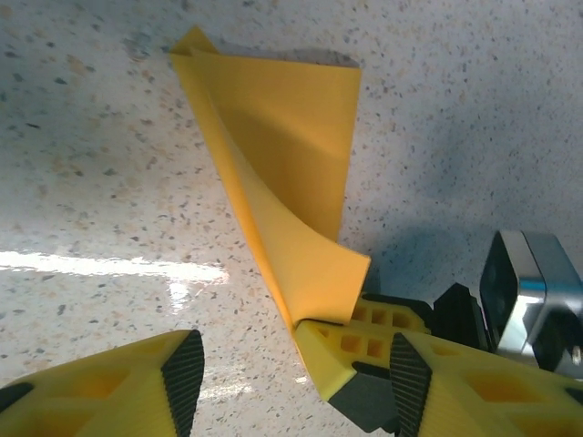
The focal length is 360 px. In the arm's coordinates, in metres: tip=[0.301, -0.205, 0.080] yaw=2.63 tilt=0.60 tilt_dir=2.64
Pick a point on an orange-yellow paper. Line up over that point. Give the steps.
Orange-yellow paper: at (276, 118)
Spot straight below the gripper: (199, 237)
Offset right in the picture ≈ 0.036 m
Offset up in the picture ≈ 0.044 m
Picture right, in the arm's axes = (cos(yaw), sin(yaw)) = (cos(2.63), sin(2.63)) = (-0.872, 0.490)
Picture up, in the arm's axes = (-sin(yaw), cos(yaw)) = (-0.490, -0.872)
Move = offset right · picture right + offset up · picture up = 0.036 · (-0.872, 0.490) + 0.044 · (-0.490, -0.872) = (-0.053, -0.021) m
Target = tip + move = (0.301, -0.205) + (-0.053, -0.021) = (0.248, -0.226) m
Distance to move = √((-0.053)² + (-0.021)²) = 0.057 m
Already lined up (within 0.02 m)? 0.057 ≥ 0.02, so no
